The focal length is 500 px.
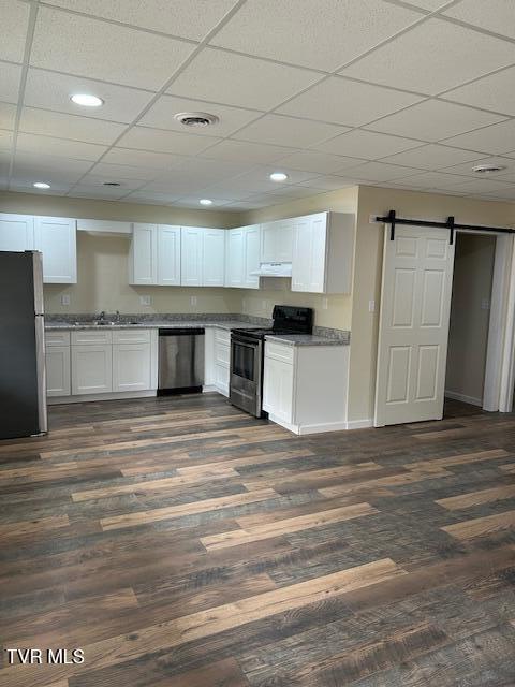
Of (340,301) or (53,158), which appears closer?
(53,158)

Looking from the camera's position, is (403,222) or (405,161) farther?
(403,222)

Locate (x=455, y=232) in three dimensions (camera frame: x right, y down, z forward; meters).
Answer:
(2.14, -1.20, 5.39)

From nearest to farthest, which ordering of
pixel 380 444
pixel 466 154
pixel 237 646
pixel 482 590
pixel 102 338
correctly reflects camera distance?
pixel 237 646, pixel 482 590, pixel 466 154, pixel 380 444, pixel 102 338

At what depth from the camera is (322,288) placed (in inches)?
194

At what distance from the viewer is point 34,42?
207 centimetres

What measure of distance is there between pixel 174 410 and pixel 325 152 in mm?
3342

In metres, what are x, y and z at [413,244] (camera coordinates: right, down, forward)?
(1.63, -1.04, 5.20)

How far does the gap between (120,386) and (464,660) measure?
4869 mm

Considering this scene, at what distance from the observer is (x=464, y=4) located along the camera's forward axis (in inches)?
67.6

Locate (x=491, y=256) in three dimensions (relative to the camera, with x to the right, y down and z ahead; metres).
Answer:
(2.86, -1.07, 6.08)

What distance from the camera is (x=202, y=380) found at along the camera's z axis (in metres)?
6.65

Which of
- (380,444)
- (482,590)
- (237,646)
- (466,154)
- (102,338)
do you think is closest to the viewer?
(237,646)

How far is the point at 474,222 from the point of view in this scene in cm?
549

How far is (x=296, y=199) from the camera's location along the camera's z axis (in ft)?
19.1

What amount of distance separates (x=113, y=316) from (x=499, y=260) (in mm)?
4877

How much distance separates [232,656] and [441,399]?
4290 mm

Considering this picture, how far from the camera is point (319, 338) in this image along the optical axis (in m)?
5.26

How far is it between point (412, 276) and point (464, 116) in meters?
2.56

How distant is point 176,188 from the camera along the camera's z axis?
5.37 metres

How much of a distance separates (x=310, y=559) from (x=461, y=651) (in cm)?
88

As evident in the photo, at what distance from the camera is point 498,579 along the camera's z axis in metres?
2.60

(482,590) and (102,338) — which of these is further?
(102,338)
